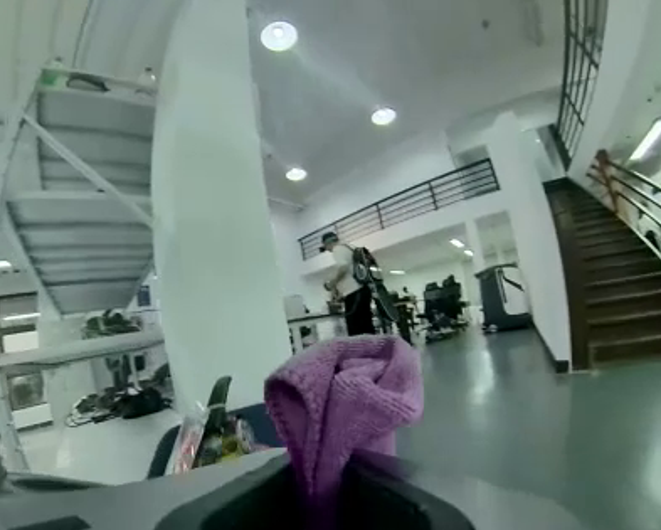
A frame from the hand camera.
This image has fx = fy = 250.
Estimate the distance from the camera to pixel (394, 211). Roughly is fine.

Maybe 6.0 m.

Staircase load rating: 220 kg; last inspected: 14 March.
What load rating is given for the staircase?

The staircase's load rating is given as 220 kg.

From where the camera stands, is pixel (101, 305) or pixel (473, 108) closer?

That's pixel (101, 305).

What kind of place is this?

It is a large, high-ceilinged indoor hall that looks like a workspace or lab.

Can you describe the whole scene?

A gripper holds a purple cloth in the foreground of a large indoor space with white walls and a shiny floor. A person with a bag on their back stands further away, near a table. There is a dark staircase on the right, a wide white pillar on the left, and a railed upper level above.

closest to cam between pixel (387, 162) and pixel (503, 204)?

Pixel (503, 204).

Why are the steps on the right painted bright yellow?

They aren't yellow; they're dark brown.

Tell me which of pixel (354, 98) and the cloth seen at (338, 396) sits nearer to the lens.

The cloth seen at (338, 396), by the look of it.

